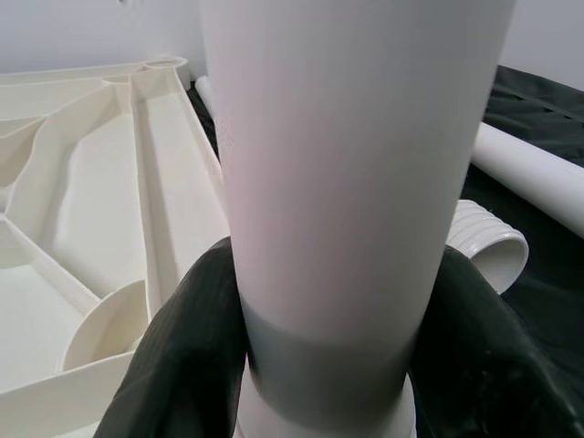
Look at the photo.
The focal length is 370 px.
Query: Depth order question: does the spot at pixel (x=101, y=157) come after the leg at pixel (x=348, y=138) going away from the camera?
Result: yes
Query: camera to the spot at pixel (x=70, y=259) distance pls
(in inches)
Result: about 7.4 inches
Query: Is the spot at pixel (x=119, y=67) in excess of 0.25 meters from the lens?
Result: yes
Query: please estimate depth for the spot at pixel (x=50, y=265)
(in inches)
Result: about 7.2 inches
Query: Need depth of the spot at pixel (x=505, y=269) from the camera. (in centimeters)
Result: about 17.0 centimeters
